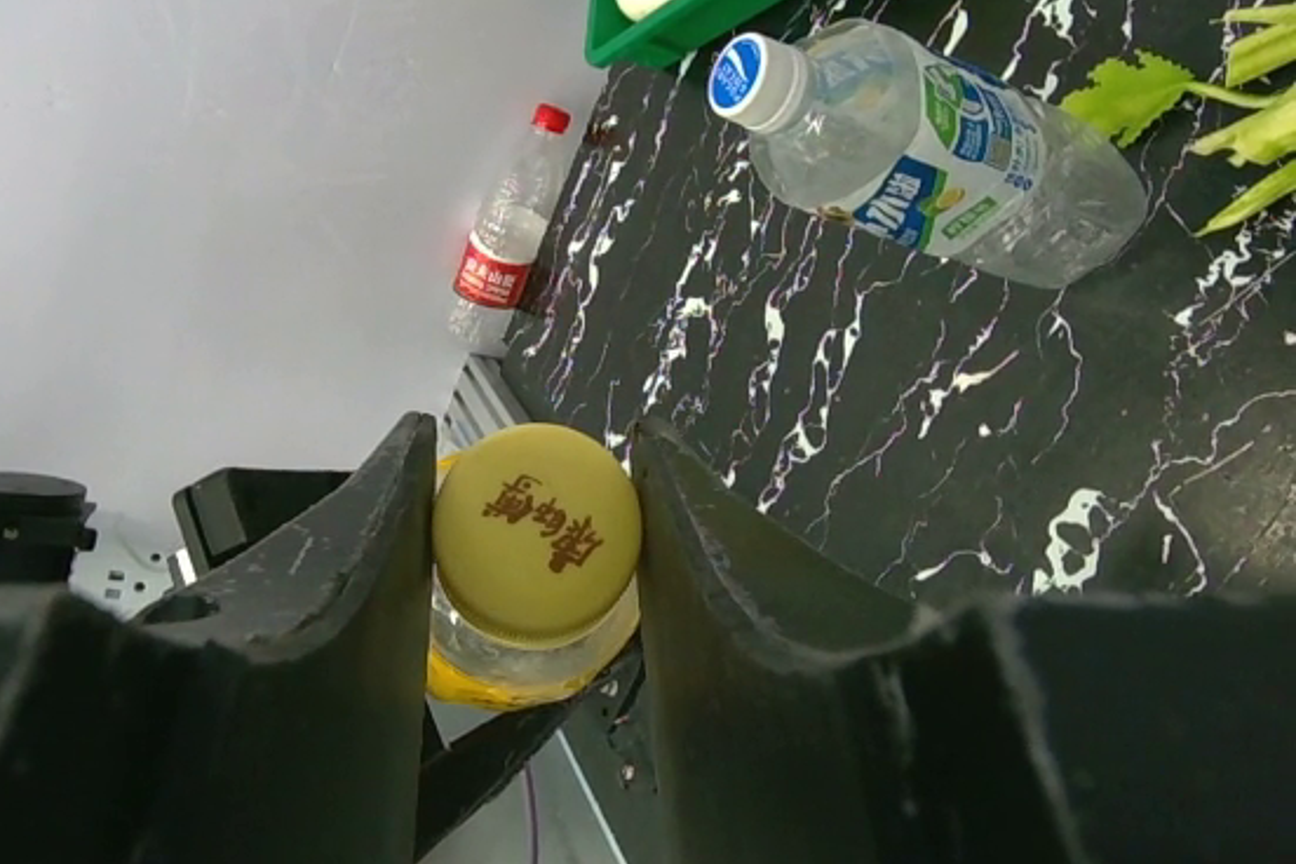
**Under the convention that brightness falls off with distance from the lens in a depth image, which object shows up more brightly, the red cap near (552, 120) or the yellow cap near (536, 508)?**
The yellow cap

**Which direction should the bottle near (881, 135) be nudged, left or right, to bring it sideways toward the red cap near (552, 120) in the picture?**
Left

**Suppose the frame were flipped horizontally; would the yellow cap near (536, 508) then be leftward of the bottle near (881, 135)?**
No

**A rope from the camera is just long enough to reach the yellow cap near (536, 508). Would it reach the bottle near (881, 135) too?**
No

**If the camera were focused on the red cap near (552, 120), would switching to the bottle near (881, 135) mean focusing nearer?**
Yes

